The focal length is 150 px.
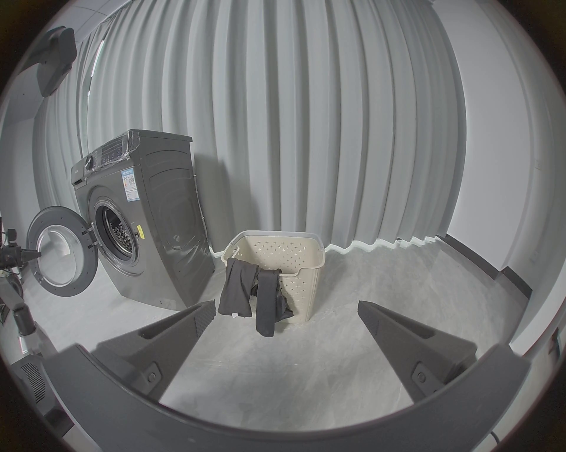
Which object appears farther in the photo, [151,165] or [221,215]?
[221,215]

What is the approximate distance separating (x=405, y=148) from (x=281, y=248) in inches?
44.23

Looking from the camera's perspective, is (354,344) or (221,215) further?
(221,215)

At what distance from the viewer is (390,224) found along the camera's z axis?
1.12 metres

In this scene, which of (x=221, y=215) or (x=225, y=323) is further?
(x=221, y=215)

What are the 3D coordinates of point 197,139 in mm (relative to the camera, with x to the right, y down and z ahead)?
(-531, -542, 802)

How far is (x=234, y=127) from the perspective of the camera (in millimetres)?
800

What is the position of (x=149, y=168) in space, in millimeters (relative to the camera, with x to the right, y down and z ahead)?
(-479, -205, 422)

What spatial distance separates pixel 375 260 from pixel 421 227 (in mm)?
635

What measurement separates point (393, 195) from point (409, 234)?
434mm

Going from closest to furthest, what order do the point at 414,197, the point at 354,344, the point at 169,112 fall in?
the point at 354,344
the point at 169,112
the point at 414,197

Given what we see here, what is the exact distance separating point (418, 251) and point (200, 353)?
1.67 metres

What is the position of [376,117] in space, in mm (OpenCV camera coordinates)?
(631, -732, 804)

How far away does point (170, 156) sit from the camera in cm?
53.4

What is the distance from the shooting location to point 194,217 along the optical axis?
75.1cm

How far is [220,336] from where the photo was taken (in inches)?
21.92

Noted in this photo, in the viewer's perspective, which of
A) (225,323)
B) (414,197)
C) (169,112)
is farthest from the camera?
(414,197)

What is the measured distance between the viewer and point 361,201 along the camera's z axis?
3.535ft

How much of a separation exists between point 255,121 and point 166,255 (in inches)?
33.92

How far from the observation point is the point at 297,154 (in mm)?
861

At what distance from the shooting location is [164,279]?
53.9cm

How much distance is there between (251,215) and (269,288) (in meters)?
0.69

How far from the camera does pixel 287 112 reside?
778 millimetres
